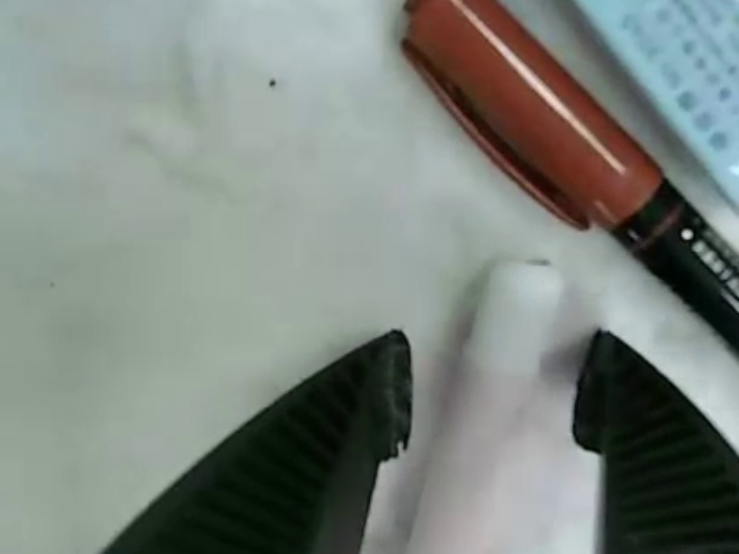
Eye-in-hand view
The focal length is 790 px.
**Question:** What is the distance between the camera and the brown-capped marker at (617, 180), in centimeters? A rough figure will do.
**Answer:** About 11 centimeters.

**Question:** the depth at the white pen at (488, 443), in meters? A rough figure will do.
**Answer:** About 0.13 meters.

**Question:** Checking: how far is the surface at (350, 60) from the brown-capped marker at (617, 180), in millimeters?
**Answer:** About 45 millimeters.

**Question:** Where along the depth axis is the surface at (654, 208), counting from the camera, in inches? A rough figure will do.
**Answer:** About 4 inches.

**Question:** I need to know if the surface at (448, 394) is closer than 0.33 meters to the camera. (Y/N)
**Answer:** Y.

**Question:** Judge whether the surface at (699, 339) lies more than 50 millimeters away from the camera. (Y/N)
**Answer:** Y.

